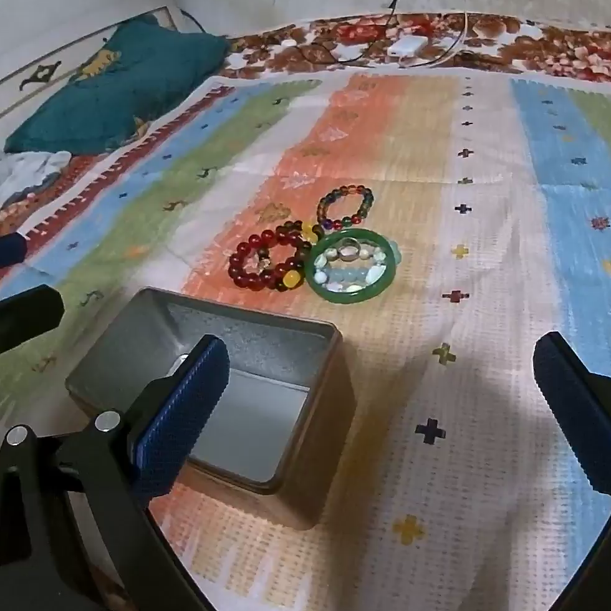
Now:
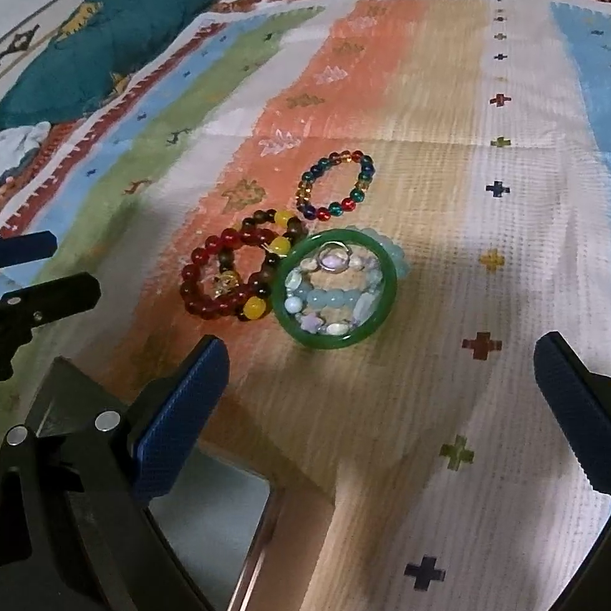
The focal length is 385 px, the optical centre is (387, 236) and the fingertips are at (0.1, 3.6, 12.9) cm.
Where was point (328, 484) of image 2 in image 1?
[350, 387]
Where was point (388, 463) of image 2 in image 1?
[395, 368]
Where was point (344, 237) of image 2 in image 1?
[357, 235]
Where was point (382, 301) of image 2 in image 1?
[386, 272]
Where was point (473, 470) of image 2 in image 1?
[456, 366]
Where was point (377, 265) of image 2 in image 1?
[381, 250]
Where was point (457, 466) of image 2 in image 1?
[444, 362]
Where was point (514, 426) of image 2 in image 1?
[482, 337]
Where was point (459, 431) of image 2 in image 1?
[444, 341]
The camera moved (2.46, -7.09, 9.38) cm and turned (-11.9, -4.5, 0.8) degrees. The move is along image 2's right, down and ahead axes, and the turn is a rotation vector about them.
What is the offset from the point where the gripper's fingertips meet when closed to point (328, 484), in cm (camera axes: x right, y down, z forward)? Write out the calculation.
In image 1: (350, 387)
Lens distortion: too large to triangulate
Depth ≈ 15.3 cm
Right of the camera ≈ -2.8 cm
Down from the camera ≈ 11.7 cm
From the fingertips = (right, down, depth) - fingertips = (-2.8, 11.7, 15.3) - (0.1, 3.6, 12.9) = (-2.9, 8.1, 2.4) cm
If I closed now, would that point be between the fingertips? no
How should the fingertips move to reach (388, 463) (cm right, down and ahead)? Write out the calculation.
In image 1: (395, 368)
Lens distortion: too large to triangulate
Depth ≈ 15.6 cm
Right of the camera ≈ 0.0 cm
Down from the camera ≈ 10.5 cm
From the fingertips = (right, down, depth) - fingertips = (0.0, 10.5, 15.6) - (0.1, 3.6, 12.9) = (-0.1, 6.9, 2.7) cm
If I closed now, would that point be between the fingertips? no
